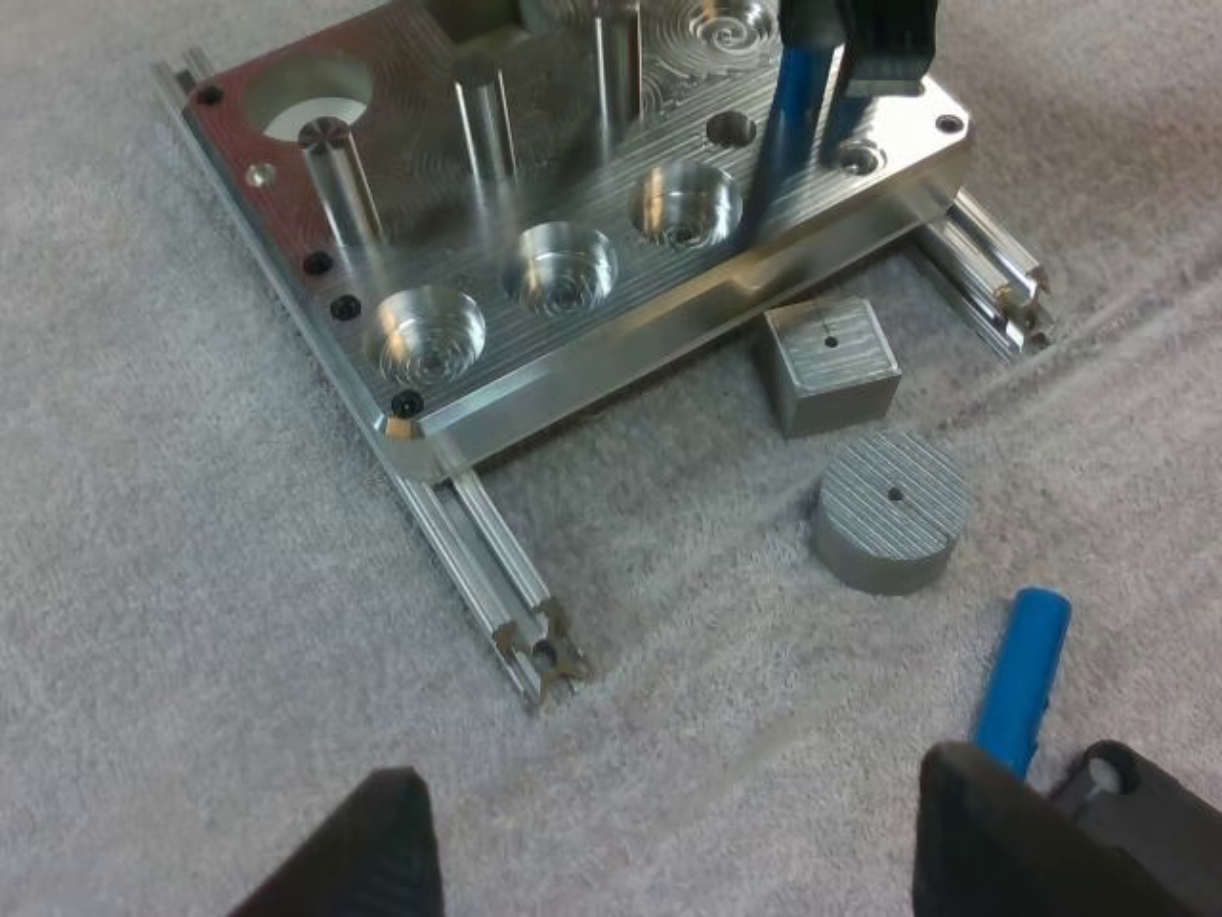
Is it true or false that the grey round disc lies on the side of the metal fixture opposite the right?
A) true
B) false
B
Plotting raw top-origin pixel (x, y) centers on a standard y-up chart, which point sits nearer the chart's top, the metal fixture or the grey round disc?
A) the grey round disc
B) the metal fixture
A
Which of the grey round disc or the blue cylinder seen at <802, 117> sits with a smaller gap to the image's lower border?
A) the grey round disc
B) the blue cylinder
A
Going straight to the metal fixture from the blue cylinder seen at <802, 117>, does the wrist move toward the image's left or right side?
A) left
B) right
A
Scanning upward from the bottom edge of the image, which of the blue cylinder seen at <802, 117> or the metal fixture do you hit last?
A) the metal fixture
B) the blue cylinder
B
